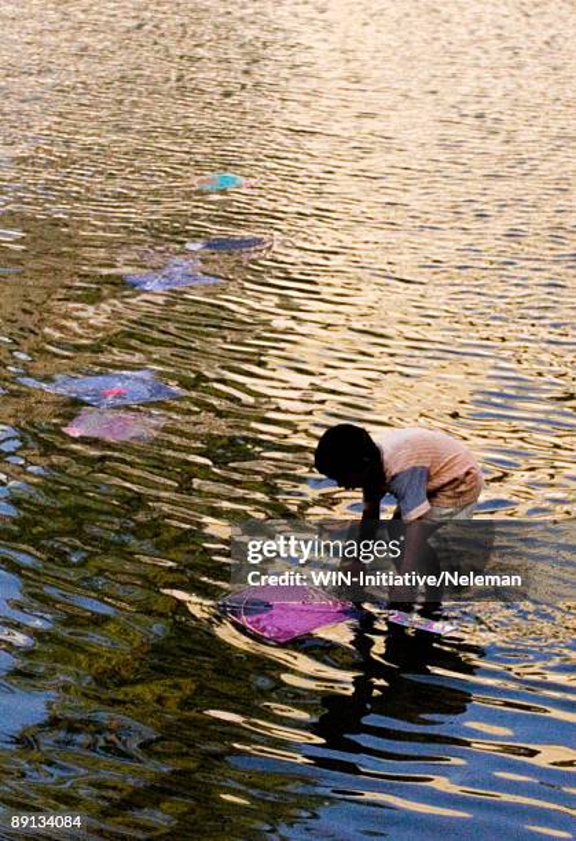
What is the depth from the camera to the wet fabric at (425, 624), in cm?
821.5
